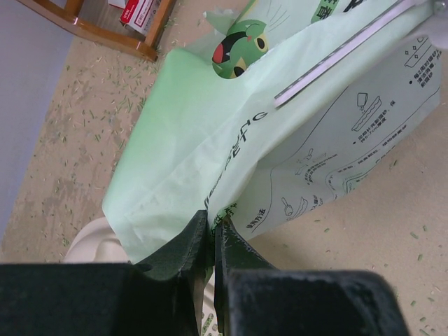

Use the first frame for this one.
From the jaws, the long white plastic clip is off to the right as seen in the photo.
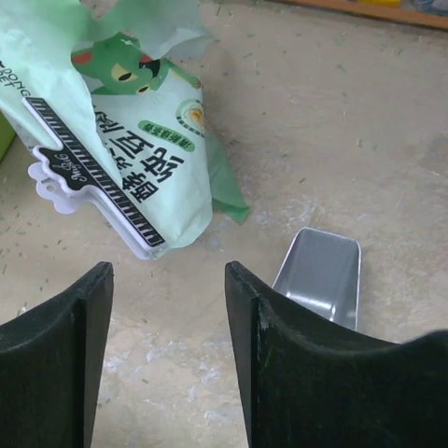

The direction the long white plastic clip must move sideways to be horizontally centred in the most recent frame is right.
